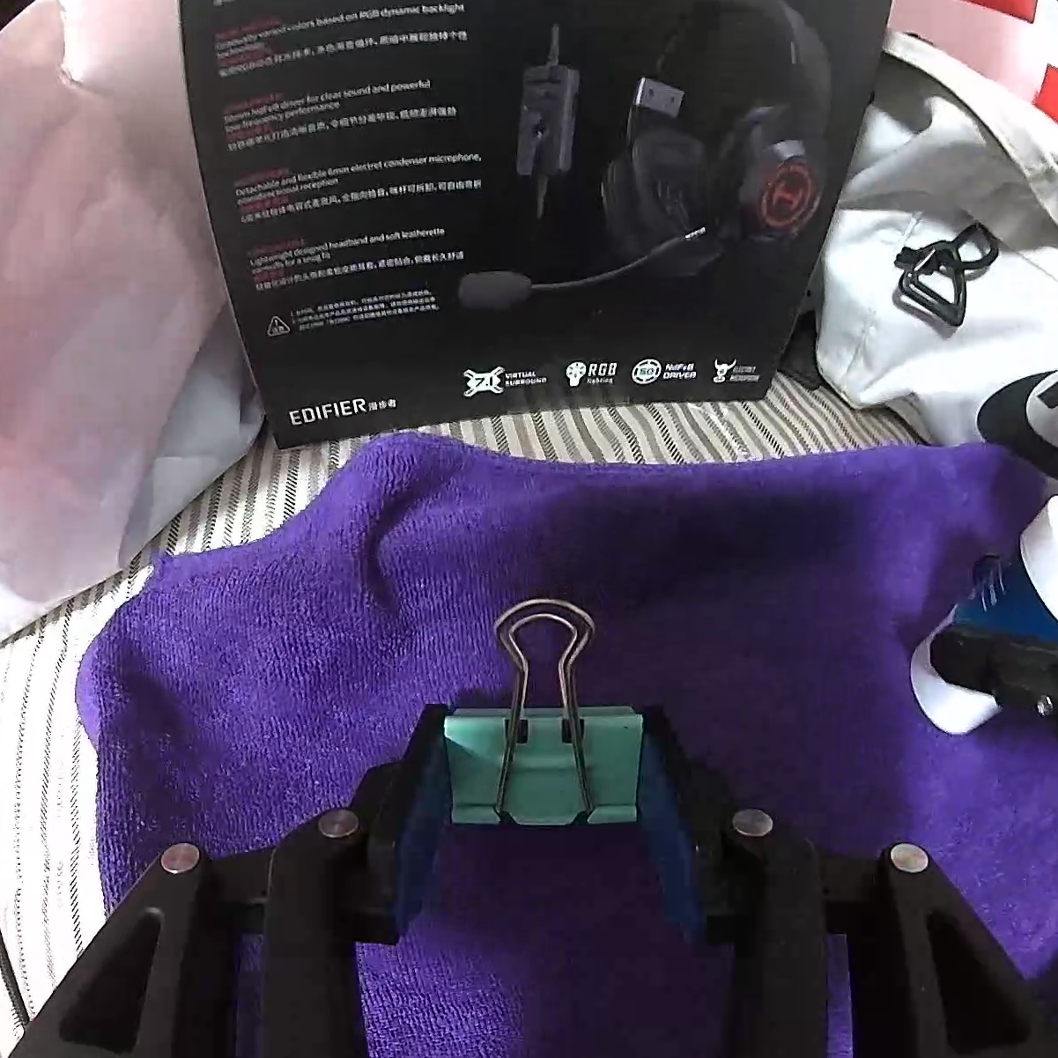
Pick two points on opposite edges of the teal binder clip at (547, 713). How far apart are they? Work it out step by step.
Physical size ~ 3.9 cm
Edges: (453, 713), (638, 713)
Size in pixels = 638 - 453 = 185 px
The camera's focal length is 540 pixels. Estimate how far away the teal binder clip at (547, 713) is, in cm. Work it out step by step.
Distance = focal length * physical size / size in pixels = 540 * 3.9 / 185 = 11.4 cm
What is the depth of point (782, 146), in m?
0.12
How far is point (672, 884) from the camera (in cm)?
7.8
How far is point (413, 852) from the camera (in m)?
0.08
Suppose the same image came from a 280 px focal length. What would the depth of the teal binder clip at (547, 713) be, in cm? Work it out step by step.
Distance = focal length * physical size / size in pixels = 280 * 3.9 / 185 = 5.9 cm
